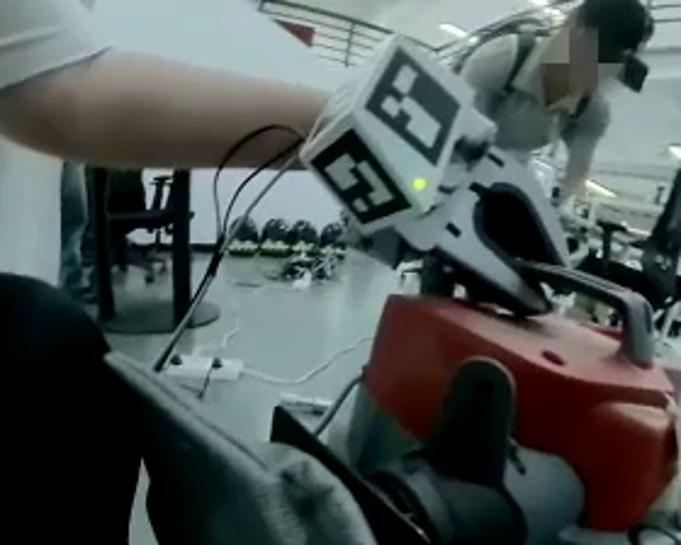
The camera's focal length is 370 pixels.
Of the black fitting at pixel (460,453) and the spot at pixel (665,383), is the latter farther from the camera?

yes

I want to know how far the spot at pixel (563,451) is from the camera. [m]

0.133 metres

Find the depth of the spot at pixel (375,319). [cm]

193.3 centimetres

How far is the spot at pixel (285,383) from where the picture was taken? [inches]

42.4 inches

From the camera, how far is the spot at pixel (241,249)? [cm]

415.8 centimetres

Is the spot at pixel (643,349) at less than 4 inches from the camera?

no

